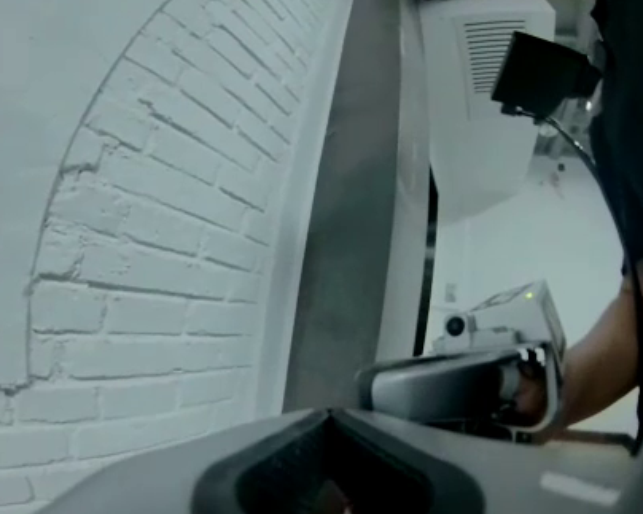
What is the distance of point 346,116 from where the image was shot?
592mm

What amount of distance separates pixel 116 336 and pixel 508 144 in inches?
113.38

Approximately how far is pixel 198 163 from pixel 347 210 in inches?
11.91

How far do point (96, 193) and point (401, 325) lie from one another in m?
0.571

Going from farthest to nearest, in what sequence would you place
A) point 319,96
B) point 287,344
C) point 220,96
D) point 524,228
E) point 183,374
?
point 524,228
point 319,96
point 287,344
point 220,96
point 183,374

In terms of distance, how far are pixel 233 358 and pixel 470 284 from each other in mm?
2967

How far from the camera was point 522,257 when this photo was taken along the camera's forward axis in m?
2.404

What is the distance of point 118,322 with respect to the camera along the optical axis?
0.246 metres

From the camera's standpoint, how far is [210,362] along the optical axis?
1.186 ft

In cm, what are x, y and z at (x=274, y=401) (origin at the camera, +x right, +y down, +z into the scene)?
(-10.3, 31.7, 46.2)

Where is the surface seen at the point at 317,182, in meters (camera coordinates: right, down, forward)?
(-0.009, -0.182, 0.578)

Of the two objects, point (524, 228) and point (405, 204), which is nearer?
point (405, 204)

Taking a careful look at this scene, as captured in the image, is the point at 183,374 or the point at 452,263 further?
the point at 452,263

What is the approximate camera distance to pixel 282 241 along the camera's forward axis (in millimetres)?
515

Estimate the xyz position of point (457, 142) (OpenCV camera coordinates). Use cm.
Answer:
(129.3, -112.9, 208.8)

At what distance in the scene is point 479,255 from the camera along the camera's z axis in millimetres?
2663

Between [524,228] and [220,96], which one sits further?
[524,228]

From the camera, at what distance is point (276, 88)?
509 millimetres

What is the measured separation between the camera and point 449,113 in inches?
70.85

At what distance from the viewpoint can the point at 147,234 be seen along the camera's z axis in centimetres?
28.8

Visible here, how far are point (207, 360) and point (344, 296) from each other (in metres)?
0.279

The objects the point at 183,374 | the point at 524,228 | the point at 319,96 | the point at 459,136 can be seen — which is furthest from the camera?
the point at 524,228

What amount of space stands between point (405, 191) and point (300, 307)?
1.114ft
